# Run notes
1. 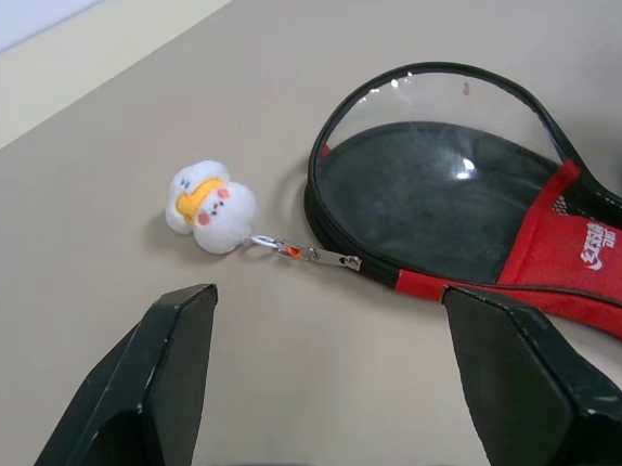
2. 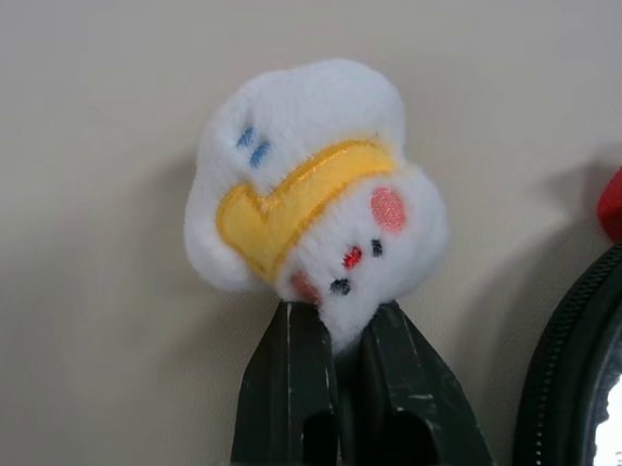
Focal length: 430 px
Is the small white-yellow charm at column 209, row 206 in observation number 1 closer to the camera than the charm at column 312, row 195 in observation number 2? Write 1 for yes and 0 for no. 0
